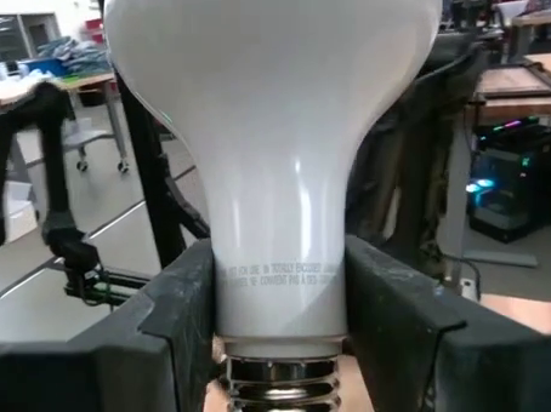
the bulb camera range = 8.2 cm
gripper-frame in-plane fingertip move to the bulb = 0.4 cm to the left, 5.3 cm up
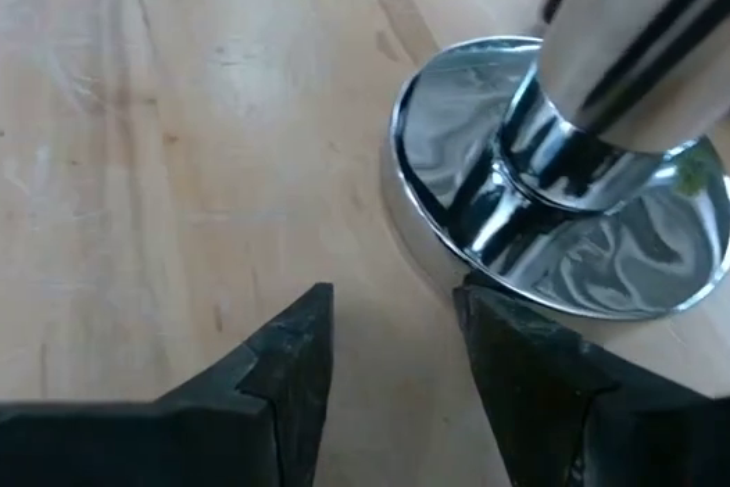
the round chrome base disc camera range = 11.3 cm
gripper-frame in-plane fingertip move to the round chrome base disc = 5.6 cm to the right, 1.0 cm up
